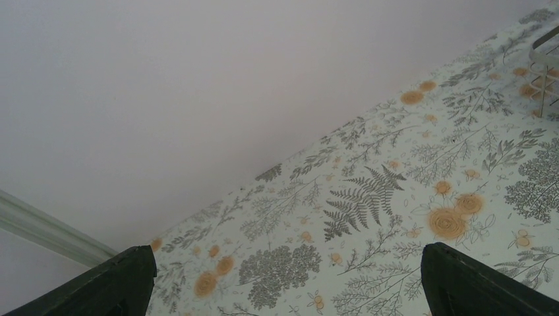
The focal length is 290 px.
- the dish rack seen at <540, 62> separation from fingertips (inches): 17.4
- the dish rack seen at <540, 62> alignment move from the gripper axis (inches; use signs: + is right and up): 12.6, 1.2
